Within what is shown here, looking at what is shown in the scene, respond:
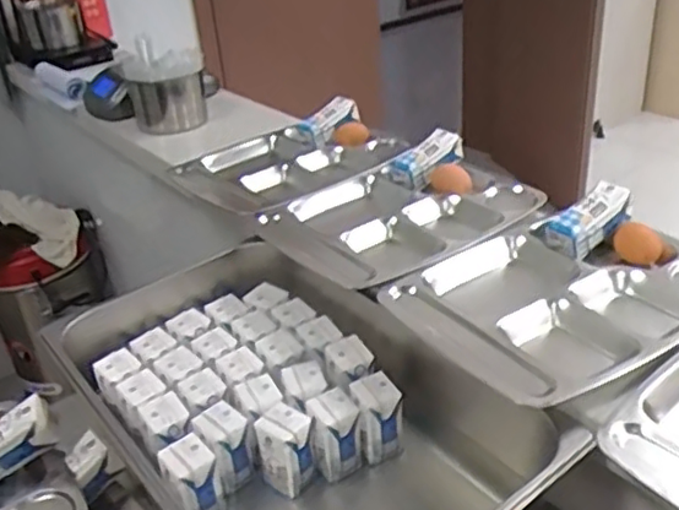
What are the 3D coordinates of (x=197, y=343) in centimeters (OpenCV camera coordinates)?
(-16.3, 10.2, 83.3)

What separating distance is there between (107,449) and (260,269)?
297 millimetres

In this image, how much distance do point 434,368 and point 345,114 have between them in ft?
1.66

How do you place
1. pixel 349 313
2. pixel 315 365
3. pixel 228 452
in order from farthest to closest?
pixel 349 313, pixel 315 365, pixel 228 452

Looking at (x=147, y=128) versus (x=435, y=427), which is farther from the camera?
(x=147, y=128)

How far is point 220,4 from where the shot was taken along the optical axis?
1971mm

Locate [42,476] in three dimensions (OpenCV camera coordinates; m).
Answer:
(-0.308, 0.229, 0.750)

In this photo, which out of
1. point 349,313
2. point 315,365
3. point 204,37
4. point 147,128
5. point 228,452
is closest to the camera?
point 228,452

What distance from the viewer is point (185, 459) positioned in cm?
69.3

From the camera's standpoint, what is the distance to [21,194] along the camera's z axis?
61.87 inches

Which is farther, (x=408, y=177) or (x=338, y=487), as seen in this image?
(x=408, y=177)

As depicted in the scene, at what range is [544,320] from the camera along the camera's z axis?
737 millimetres

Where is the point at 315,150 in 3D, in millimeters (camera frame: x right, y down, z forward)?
(-38, -164, 1137)

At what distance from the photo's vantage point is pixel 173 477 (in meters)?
0.69

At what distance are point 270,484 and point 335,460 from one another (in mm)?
70

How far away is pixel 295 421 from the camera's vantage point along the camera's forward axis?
72.0 centimetres

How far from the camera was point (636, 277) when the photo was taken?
755 mm

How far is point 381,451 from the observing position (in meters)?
0.76

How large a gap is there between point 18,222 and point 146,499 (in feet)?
2.92

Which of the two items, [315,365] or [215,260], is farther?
[215,260]

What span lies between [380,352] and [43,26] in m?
0.84

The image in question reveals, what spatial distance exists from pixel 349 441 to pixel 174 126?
716 mm

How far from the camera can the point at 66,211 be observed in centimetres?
153.5
